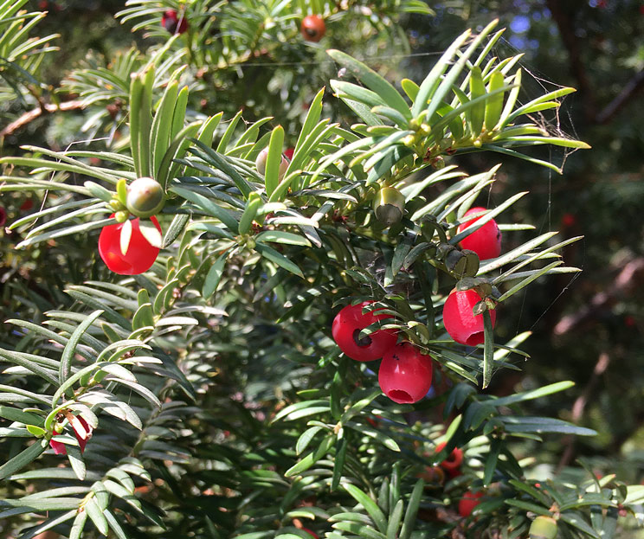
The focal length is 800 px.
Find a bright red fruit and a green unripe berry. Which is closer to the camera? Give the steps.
Bright red fruit: at (353, 329), depth ≈ 15.2 cm
Green unripe berry: at (144, 197), depth ≈ 13.0 cm
Comparison: 13.0 < 15.2
Closer to the camera: green unripe berry
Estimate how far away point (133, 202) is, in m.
0.130
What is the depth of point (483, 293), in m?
0.140
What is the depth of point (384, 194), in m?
0.145
